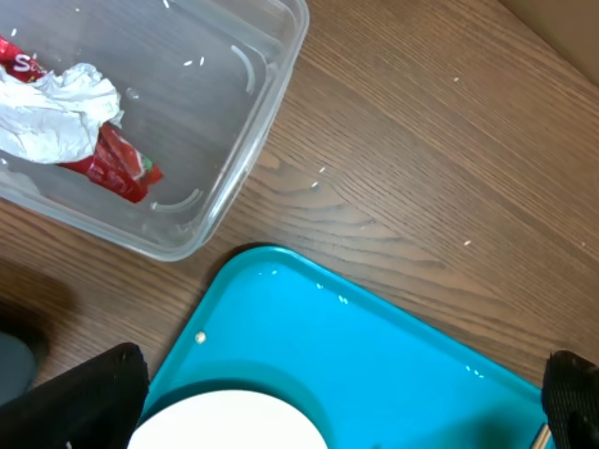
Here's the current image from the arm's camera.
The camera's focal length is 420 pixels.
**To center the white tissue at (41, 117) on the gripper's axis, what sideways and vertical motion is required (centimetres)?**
Translate 19.6 cm left and 1.5 cm up.

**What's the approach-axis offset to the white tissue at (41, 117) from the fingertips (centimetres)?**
19.6 cm more.

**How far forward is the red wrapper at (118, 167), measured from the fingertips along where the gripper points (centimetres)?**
21.2 cm more.

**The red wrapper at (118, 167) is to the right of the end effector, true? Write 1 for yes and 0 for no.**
0

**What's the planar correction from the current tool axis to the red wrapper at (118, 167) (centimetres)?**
It's 16.4 cm left and 2.5 cm down in the gripper's frame.

